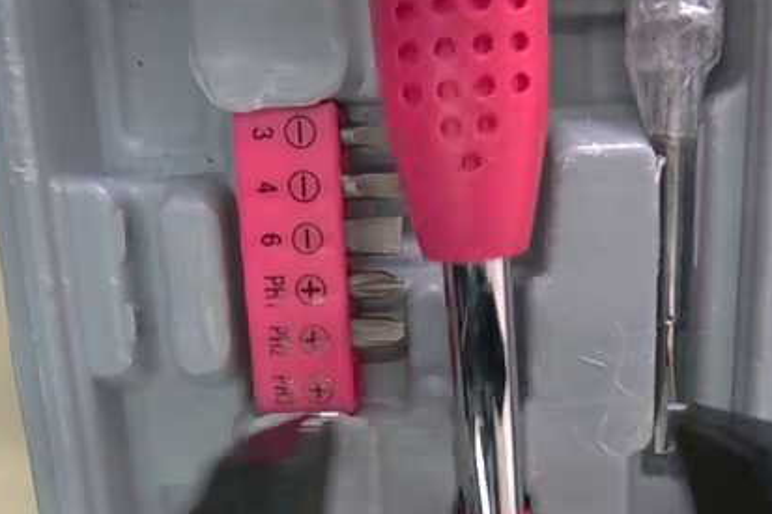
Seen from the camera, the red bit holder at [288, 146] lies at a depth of 11.0 cm.
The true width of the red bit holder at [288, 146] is 1.6 cm.
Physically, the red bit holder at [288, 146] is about 4.7 cm in length.
